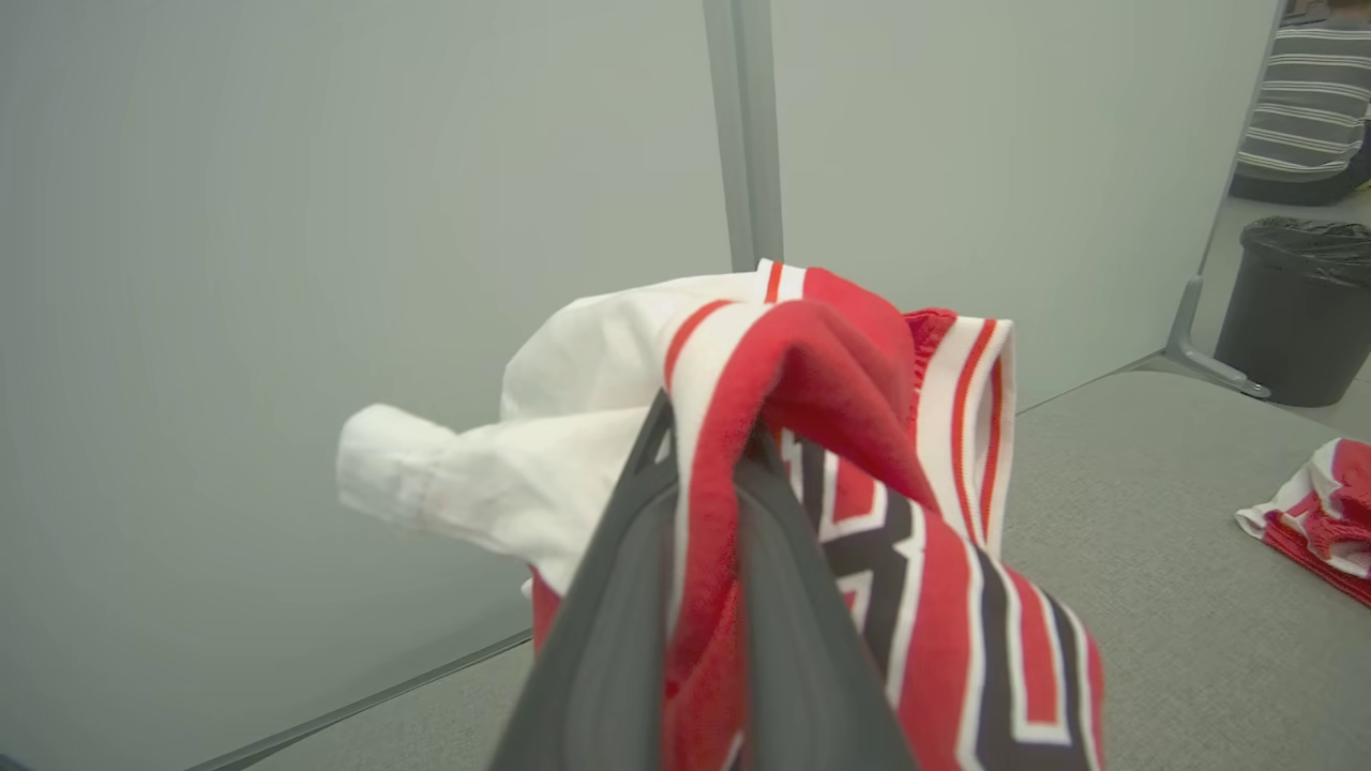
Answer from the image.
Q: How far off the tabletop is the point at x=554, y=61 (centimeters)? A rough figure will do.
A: Its height is 42 cm.
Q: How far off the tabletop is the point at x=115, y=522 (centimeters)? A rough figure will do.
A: It's 14 cm up.
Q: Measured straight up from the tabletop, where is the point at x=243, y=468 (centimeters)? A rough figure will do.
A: It's 14 cm up.
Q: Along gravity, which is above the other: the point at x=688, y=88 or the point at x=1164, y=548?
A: It's the point at x=688, y=88.
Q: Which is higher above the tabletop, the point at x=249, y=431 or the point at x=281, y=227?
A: It's the point at x=281, y=227.
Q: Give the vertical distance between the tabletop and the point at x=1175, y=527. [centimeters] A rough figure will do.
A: It's 0 cm up.
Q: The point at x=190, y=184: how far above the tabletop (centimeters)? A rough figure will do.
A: It's 37 cm up.
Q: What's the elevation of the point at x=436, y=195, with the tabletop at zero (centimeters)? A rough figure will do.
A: Its height is 33 cm.
